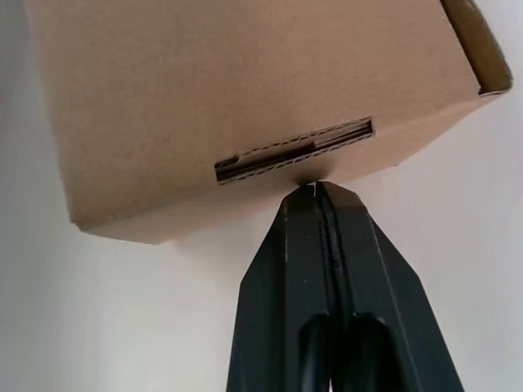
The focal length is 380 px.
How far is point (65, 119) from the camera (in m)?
0.07
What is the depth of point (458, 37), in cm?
9.2
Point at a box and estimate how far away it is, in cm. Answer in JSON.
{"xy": [214, 84], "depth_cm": 7.8}
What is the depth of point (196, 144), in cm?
7.3
